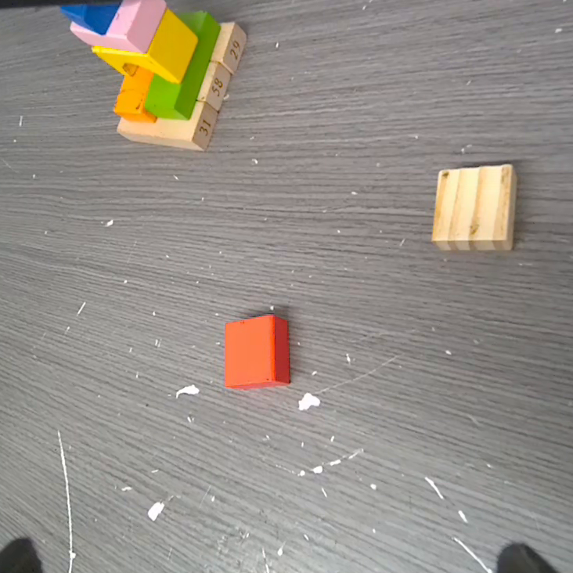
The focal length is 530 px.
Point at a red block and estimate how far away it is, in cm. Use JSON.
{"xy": [255, 336], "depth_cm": 25.4}
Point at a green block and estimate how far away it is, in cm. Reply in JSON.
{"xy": [171, 99], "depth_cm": 30.7}
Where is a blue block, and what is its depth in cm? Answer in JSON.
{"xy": [93, 14], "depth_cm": 27.5}
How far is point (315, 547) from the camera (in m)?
0.23
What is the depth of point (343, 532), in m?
0.22
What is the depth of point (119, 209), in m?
0.37
